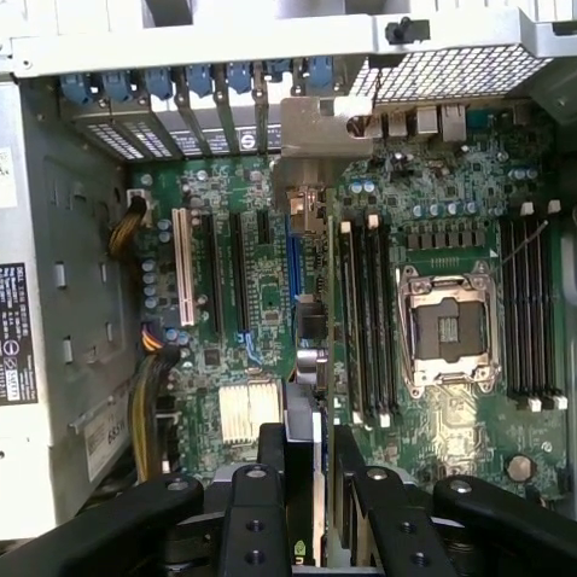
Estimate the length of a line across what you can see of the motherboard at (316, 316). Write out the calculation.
True span ≈ 31.6 cm
Edges: (145, 327), (562, 301)
Span in the image = √((562 - 145)² + (327 - 301)²) = 418 px
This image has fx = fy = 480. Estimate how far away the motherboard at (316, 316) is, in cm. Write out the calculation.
Depth = focal length × true span / span in the image = 480 × 31.6 / 418 = 36.3 cm
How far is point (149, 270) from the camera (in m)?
0.351
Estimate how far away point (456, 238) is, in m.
0.355
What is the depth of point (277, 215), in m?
0.357
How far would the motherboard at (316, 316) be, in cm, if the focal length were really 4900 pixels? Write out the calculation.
Depth = focal length × true span / span in the image = 4900 × 31.6 / 418 = 370.4 cm
